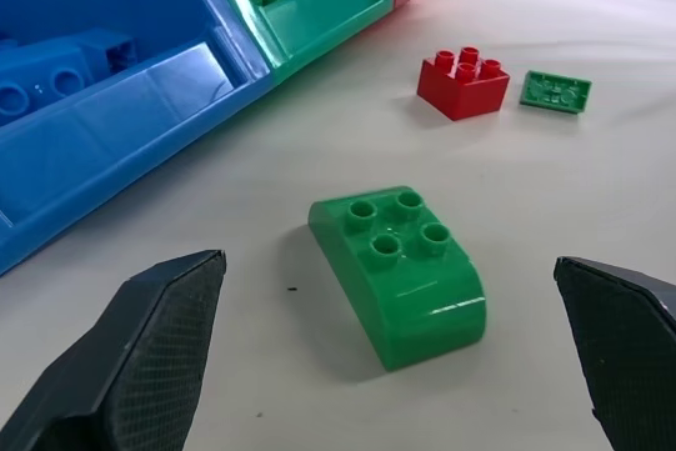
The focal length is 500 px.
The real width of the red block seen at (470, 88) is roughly 0.041 m.
